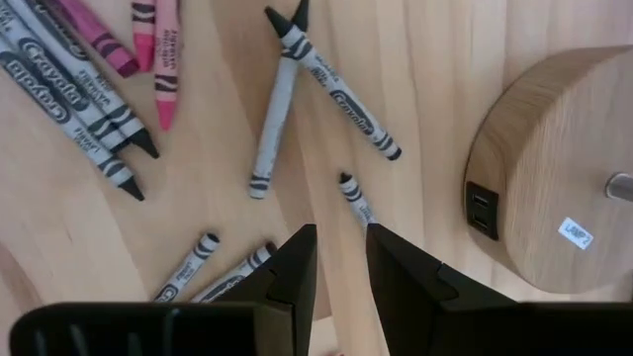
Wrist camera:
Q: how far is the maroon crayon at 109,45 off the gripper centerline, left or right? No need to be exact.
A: Left 0.09 metres.
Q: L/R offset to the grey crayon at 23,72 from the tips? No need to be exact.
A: Left 0.12 metres.
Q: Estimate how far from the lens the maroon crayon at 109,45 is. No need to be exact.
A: Roughly 0.12 metres.
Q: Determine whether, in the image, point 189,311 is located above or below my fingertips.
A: Below.
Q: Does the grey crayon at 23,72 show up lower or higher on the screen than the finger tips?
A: Higher.
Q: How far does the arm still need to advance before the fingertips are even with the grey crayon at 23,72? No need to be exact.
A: Roughly 0.03 metres.
